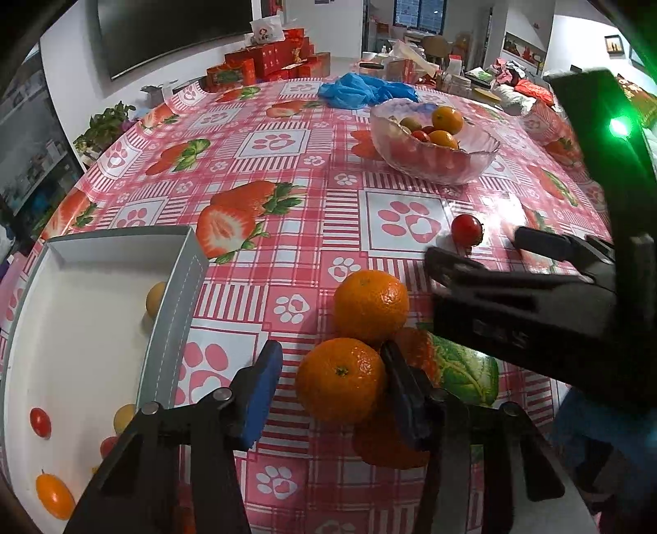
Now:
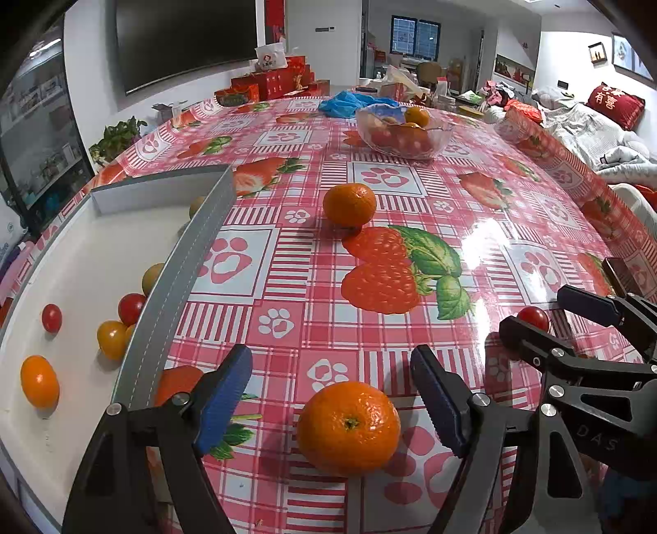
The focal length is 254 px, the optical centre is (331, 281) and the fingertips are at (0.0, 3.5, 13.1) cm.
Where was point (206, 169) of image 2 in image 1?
[164, 228]
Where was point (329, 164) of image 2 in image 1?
[334, 195]
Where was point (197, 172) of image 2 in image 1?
[152, 232]
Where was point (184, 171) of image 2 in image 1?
[136, 227]
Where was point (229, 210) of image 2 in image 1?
[200, 288]
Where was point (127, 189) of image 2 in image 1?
[82, 242]
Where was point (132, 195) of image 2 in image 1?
[91, 248]
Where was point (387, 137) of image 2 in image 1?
[412, 154]
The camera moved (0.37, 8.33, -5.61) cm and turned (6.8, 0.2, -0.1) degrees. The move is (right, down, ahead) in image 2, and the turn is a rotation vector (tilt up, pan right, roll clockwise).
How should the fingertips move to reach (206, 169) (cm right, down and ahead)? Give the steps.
Same point in image 1: (164, 228)
Lens distortion: too large to triangulate
Depth ≈ 19.0 cm
Right of the camera ≈ -11.0 cm
Down from the camera ≈ -9.9 cm
Offset = (right, down, depth) - fingertips = (-11.0, -9.9, 19.0) - (0.0, 3.5, 13.1) = (-11.0, -13.4, 5.9) cm
Between the fingers? no
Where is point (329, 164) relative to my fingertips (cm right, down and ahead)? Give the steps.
Same point in image 1: (334, 195)
Lens distortion: too large to triangulate
Depth ≈ 25.9 cm
Right of the camera ≈ -0.2 cm
Down from the camera ≈ -12.9 cm
Offset = (right, down, depth) - fingertips = (-0.2, -12.9, 25.9) - (0.0, 3.5, 13.1) = (-0.2, -16.4, 12.8) cm
Between the fingers? no
